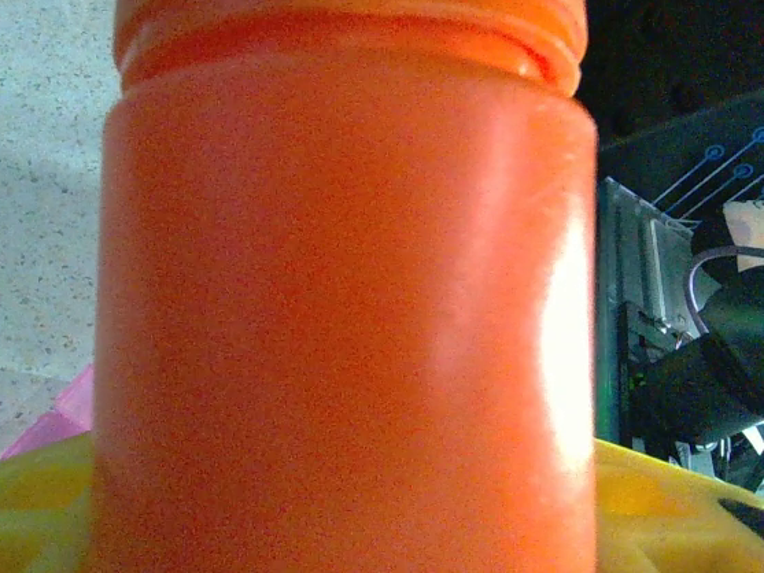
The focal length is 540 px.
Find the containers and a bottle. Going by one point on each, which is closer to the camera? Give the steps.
Containers: at (58, 416), depth ≈ 21.4 cm
Bottle: at (346, 272), depth ≈ 4.5 cm
Comparison: 4.5 < 21.4
Closer to the camera: bottle
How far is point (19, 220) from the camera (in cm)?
28.8
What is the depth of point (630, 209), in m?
0.602
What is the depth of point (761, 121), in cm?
53.5
